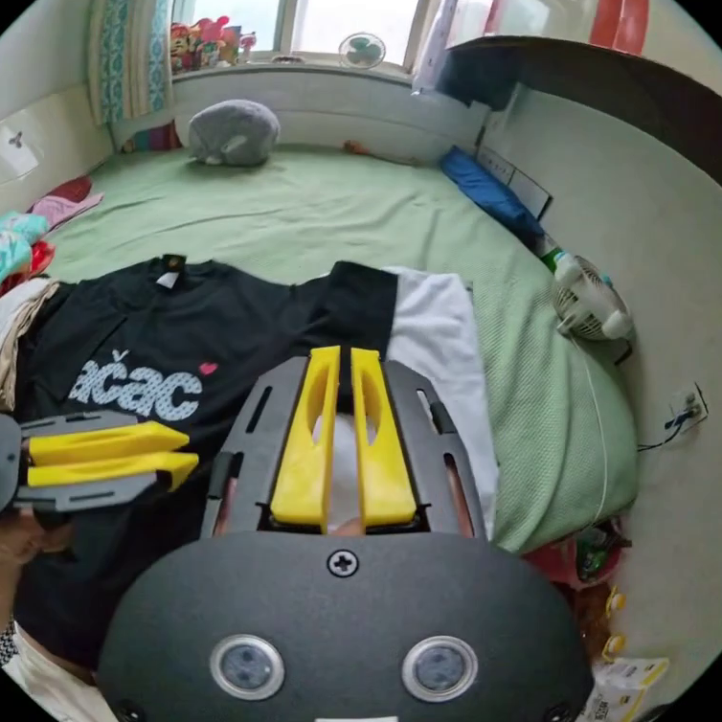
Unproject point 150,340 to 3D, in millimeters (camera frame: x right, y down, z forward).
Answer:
(-346, -34, 356)

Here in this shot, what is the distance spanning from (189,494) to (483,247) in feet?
2.834

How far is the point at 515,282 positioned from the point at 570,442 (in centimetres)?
42.4

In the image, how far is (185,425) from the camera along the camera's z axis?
0.299 m

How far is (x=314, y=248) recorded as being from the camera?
54.4 centimetres

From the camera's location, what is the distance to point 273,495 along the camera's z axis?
62 mm

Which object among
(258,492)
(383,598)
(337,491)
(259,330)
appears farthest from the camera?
(259,330)

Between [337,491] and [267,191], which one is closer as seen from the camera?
[337,491]

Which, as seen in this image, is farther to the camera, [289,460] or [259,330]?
[259,330]

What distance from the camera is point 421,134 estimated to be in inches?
42.45

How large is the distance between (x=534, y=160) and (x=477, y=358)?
1131 mm

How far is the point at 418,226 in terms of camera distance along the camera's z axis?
2.260ft

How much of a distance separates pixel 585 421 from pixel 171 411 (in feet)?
2.317

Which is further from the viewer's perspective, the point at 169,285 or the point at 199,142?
the point at 199,142

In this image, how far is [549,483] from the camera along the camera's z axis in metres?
0.335

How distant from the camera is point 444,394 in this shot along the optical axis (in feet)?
1.016

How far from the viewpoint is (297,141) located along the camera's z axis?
1.069m

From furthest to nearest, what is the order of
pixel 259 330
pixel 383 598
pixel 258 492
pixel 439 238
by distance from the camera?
pixel 439 238 → pixel 259 330 → pixel 258 492 → pixel 383 598

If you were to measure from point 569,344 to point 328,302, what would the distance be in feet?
1.869

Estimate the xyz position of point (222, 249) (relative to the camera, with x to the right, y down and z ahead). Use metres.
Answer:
(-0.299, -0.242, 0.501)

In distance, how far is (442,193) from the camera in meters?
0.900

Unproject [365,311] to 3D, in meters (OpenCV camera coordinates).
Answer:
(0.006, -0.061, 0.326)

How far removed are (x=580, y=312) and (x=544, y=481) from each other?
1.312 ft
